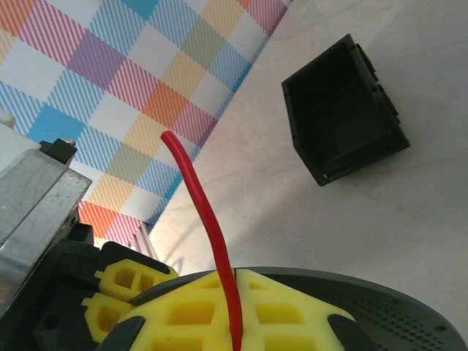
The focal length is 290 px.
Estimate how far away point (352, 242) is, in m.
0.362
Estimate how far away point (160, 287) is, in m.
0.127
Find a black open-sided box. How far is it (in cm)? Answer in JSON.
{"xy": [344, 121], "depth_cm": 44.5}
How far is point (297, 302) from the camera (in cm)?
7.0
